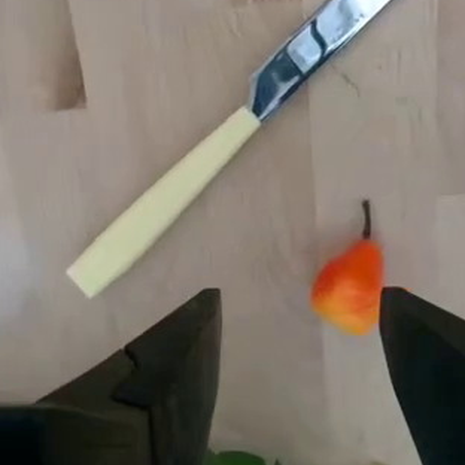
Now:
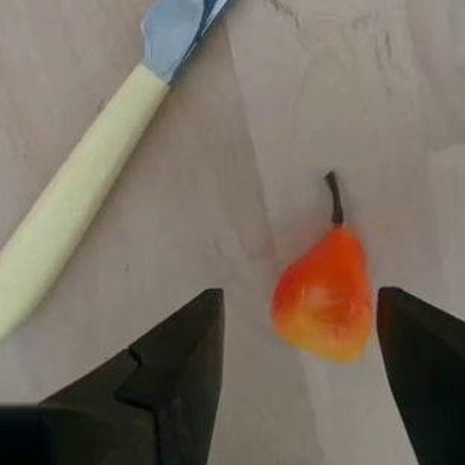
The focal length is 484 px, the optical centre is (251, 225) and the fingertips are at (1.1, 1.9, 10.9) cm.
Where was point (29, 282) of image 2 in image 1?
[131, 249]
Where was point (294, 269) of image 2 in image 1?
[331, 264]
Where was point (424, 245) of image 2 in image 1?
[426, 259]
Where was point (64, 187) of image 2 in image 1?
[171, 185]
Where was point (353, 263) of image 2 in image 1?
[374, 266]
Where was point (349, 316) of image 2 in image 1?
[367, 303]
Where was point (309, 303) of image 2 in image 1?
[339, 290]
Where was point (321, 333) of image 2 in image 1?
[346, 312]
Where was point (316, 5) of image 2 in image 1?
[374, 84]
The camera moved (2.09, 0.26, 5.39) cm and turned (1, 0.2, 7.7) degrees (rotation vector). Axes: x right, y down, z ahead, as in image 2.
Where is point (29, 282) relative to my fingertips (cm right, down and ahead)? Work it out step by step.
Same point in image 1: (131, 249)
Lens distortion: small
Corrected for the turn = (131, 249) rotated by (-1, -0.2, -7.7) degrees = (134, 273)
Disparity in x = 134 − 29 = 105 px
Pixels from centre = 134 − 251 = -117 px
Depth = (focal length × move right − pixels from centre × move ahead) / disparity = (484 × 2.09 − (-117) × 5.39) / 105 = (1011.56 − (-630.63)) / 105 = 1642.19 / 105 = 15.6 cm
Right of the camera = (x − centre x) × depth / focal length = (29 − 251) × 15.6 / 484 = -7.2 cm
Down from the camera = (y − centre y) × depth / focal length = (282 − 225) × 15.6 / 484 = 1.8 cm
From the fingertips = (right, down, depth) − fingertips = (-7.2, 1.8, 15.6) − (1.1, 1.9, 10.9) = (-8.3, -0.1, 4.7) cm
Between the fingers? no
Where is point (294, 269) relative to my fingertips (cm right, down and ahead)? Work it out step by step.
Same point in image 1: (331, 264)
Lens distortion: small
Corrected for the turn = (331, 264) rotated by (-1, -0.2, -7.7) degrees = (334, 261)
Disparity in x = 334 − 294 = 40 px
Pixels from centre = 334 − 251 = 83 px
Depth = (focal length × move right − pixels from centre × move ahead) / disparity = (484 × 2.09 − 83 × 5.39) / 40 = (1011.56 − 447.37) / 40 = 564.19 / 40 = 14.1 cm
Right of the camera = (x − centre x) × depth / focal length = (294 − 251) × 14.1 / 484 = 1.3 cm
Down from the camera = (y − centre y) × depth / focal length = (269 − 225) × 14.1 / 484 = 1.3 cm
From the fingertips = (right, down, depth) − fingertips = (1.3, 1.3, 14.1) − (1.1, 1.9, 10.9) = (0.2, -0.6, 3.2) cm
Between the fingers? no
